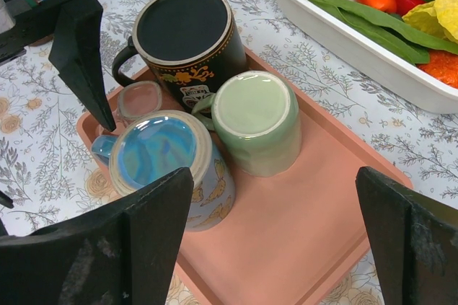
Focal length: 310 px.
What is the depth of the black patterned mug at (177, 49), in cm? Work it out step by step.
Physical size ~ 11.1 cm
Edge pixels: (146, 6), (210, 94)
Apparent size = sqrt((210 - 146)**2 + (94 - 6)**2) = 109 px
Distance from the camera = focal length * physical size / apparent size = 310 * 11.1 / 109 = 31.6 cm
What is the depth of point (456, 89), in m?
0.328
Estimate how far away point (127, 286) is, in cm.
8.6
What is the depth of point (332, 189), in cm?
34.1
